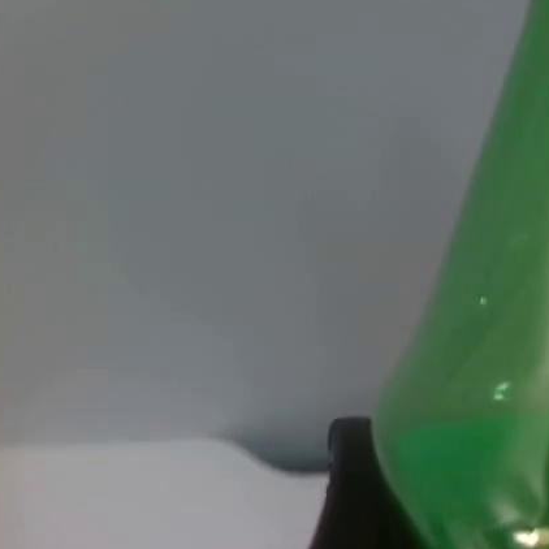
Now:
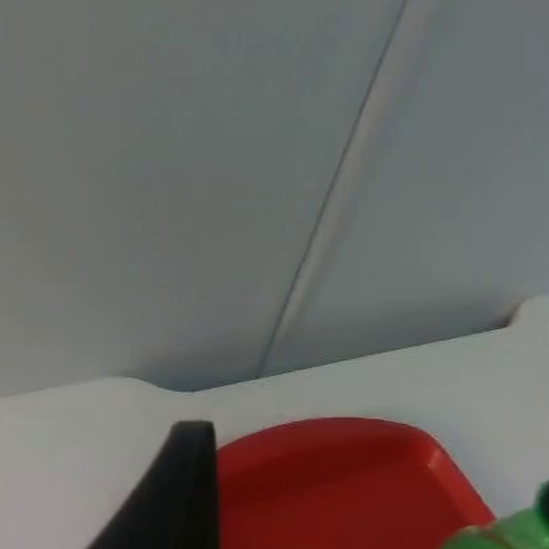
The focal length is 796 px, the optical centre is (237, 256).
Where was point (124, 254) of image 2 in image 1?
[229, 330]
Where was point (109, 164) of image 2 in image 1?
[217, 231]
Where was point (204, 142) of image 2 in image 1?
[348, 216]
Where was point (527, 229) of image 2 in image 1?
out of view
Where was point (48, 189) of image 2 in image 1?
[136, 252]
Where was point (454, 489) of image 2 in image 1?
out of view
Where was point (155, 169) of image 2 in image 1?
[277, 242]
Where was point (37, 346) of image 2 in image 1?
[115, 413]
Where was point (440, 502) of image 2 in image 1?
out of view
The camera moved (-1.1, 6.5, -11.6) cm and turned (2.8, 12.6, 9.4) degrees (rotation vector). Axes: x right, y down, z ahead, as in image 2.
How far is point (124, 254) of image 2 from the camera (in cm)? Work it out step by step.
In image 1: (229, 330)
Lens distortion: small
Corrected for the turn = (229, 330) rotated by (-2.8, -12.6, -9.4) degrees = (67, 387)
Shift in y = 387 - 254 = 133 px
Pixels from centre = 387 - 256 = 131 px
Depth = (focal length × move down - pixels from centre × move ahead) / shift = (796 × 6.5 - 131 × (-11.6)) / 133 = (5174 - (-1519.6)) / 133 = 6693.6 / 133 = 50.3 cm
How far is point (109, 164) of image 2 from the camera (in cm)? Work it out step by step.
In image 1: (217, 231)
Lens distortion: small
Corrected for the turn = (217, 231) rotated by (-2.8, -12.6, -9.4) degrees = (38, 288)
Shift in y = 288 - 164 = 124 px
Pixels from centre = 288 - 256 = 32 px
Depth = (focal length × move down - pixels from centre × move ahead) / shift = (796 × 6.5 - 32 × (-11.6)) / 124 = (5174 - (-371.2)) / 124 = 5545.2 / 124 = 44.7 cm
